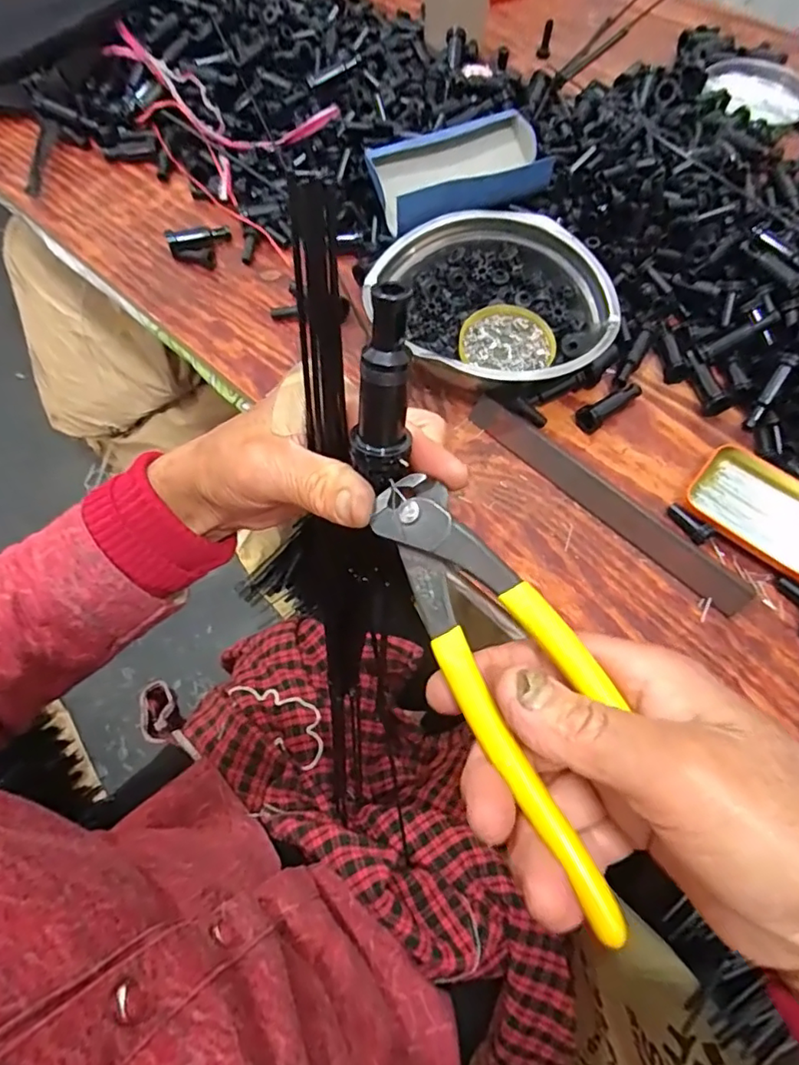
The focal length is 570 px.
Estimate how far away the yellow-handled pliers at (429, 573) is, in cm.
19.8
